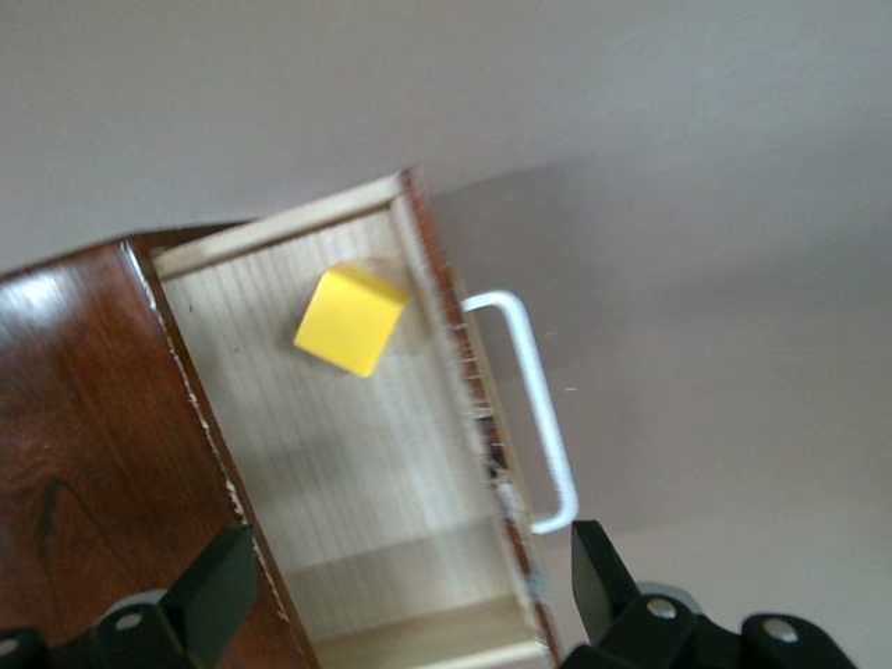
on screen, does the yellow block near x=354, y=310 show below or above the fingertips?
Above.
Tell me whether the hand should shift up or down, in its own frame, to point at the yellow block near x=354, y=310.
Up.
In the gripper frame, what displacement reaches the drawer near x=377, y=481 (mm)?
Left by 36 millimetres, down by 61 millimetres, forward by 195 millimetres.
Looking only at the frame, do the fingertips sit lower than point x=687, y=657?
No.
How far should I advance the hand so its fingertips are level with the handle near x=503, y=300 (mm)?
184 millimetres.
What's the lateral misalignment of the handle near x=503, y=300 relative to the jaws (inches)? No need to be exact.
Right by 2 inches.
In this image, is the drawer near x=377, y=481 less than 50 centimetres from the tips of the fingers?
Yes.
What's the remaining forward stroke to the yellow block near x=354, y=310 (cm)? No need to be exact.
15 centimetres.
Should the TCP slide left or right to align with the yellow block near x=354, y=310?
Left.
